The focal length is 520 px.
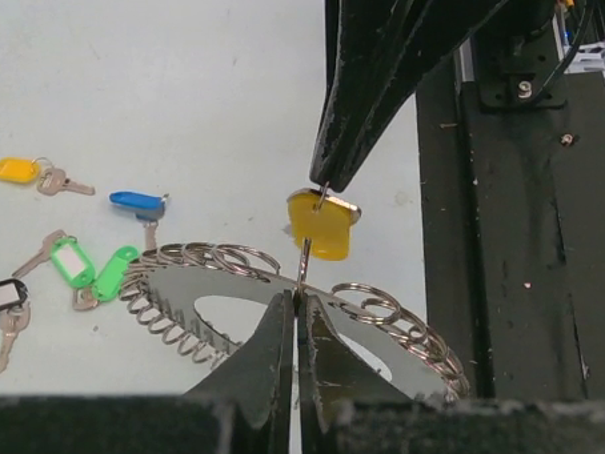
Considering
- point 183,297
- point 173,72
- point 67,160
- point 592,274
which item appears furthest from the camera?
point 173,72

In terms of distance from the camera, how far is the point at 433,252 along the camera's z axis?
404 mm

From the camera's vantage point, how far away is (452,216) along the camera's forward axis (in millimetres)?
419

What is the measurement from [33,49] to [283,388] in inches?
21.51

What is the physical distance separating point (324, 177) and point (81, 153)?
367 mm

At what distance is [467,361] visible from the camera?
0.368 metres

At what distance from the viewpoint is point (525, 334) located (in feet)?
1.190

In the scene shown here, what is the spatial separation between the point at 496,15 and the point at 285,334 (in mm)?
419

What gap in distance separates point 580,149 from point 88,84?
43.7 centimetres

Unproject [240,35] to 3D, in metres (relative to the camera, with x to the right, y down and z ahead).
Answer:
(-0.059, -0.183, 0.502)

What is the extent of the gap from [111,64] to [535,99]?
384 millimetres

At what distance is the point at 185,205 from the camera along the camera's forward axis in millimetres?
430

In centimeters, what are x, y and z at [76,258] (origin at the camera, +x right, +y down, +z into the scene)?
(-18.0, 2.6, 41.2)

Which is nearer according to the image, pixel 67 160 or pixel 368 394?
pixel 368 394

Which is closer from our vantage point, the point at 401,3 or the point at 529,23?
the point at 401,3

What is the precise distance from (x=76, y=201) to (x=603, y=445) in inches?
18.14

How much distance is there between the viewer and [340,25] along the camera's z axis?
125 mm

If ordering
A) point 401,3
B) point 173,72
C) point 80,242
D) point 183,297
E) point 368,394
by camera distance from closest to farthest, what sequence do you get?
point 368,394 < point 401,3 < point 183,297 < point 80,242 < point 173,72

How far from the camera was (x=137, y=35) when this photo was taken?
513mm

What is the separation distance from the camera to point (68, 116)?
0.479m

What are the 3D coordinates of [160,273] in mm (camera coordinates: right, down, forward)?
(-49, 16, 180)

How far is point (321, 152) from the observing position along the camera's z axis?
15.3 cm

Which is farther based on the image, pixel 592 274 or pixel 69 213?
pixel 69 213
